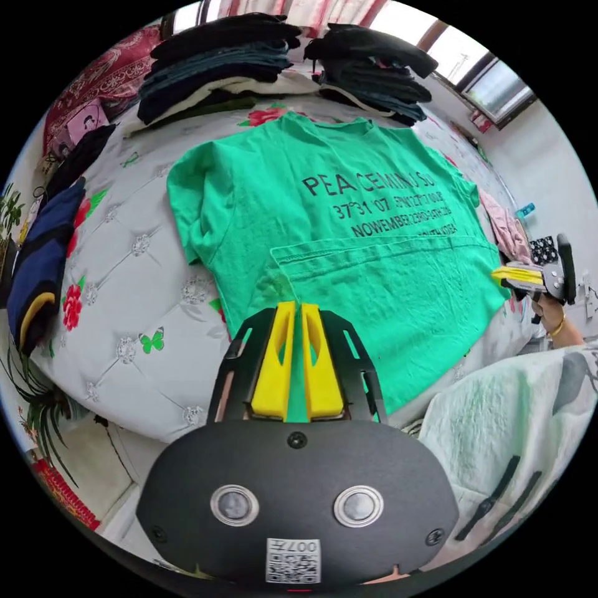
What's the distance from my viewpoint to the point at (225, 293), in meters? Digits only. 0.178
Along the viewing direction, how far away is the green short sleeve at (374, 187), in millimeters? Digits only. 238
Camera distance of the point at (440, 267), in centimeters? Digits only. 23.7
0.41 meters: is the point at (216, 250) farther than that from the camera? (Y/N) N
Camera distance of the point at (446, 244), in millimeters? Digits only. 246
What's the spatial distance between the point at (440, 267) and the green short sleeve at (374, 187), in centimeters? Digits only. 17.3
